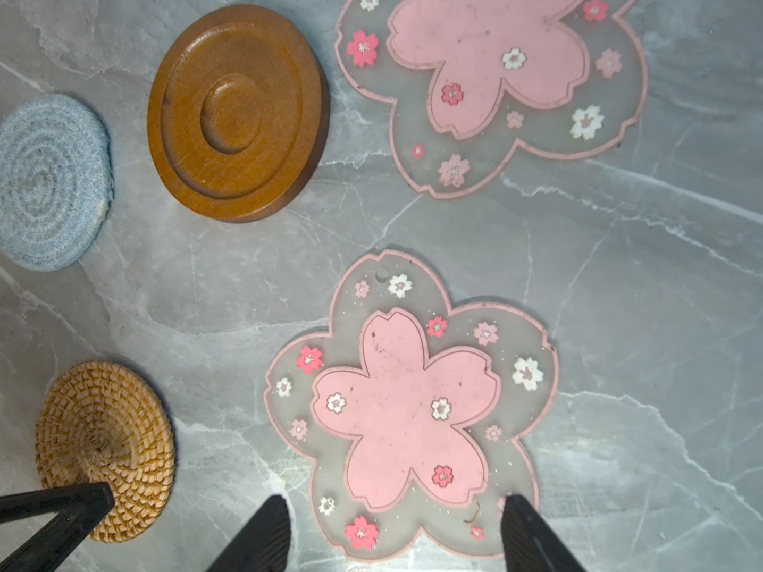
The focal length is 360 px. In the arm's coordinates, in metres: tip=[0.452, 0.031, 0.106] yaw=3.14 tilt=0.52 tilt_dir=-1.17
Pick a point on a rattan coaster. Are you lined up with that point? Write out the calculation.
Rattan coaster: at (103, 435)
Spot straight below the gripper: (437, 418)
Error right in the picture ≈ -0.211 m
Error up in the picture ≈ -0.023 m
Picture right, in the arm's axes = (cos(yaw), sin(yaw)) = (cos(3.14), sin(3.14)) = (-1.000, 0.002)
Picture up, in the arm's axes = (-sin(yaw), cos(yaw)) = (-0.002, -1.000)
Move = error right × picture right + error up × picture up = -0.211 × (-1.000, 0.002) + (-0.023) × (-0.002, -1.000) = (0.211, 0.023) m
New position = tip + move = (0.452, 0.031) + (0.211, 0.023) = (0.663, 0.054) m
Length of the move = √(0.211² + 0.023²) = 0.212 m
Lined up (within 0.02 m)? 0.212 ≥ 0.02, so no
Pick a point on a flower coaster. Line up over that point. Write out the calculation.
Flower coaster: at (408, 397)
Spot straight below the gripper: (437, 418)
Error right in the picture ≈ -0.016 m
Error up in the picture ≈ 0.009 m
Picture right, in the arm's axes = (cos(yaw), sin(yaw)) = (cos(3.14), sin(3.14)) = (-1.000, 0.002)
Picture up, in the arm's axes = (-sin(yaw), cos(yaw)) = (-0.002, -1.000)
Move = error right × picture right + error up × picture up = -0.016 × (-1.000, 0.002) + 0.009 × (-0.002, -1.000) = (0.016, -0.009) m
New position = tip + move = (0.452, 0.031) + (0.016, -0.009) = (0.468, 0.022) m
Length of the move = √(0.016² + (-0.009)²) = 0.018 m
Lined up already (within 0.02 m)? 0.018 < 0.02, so yes
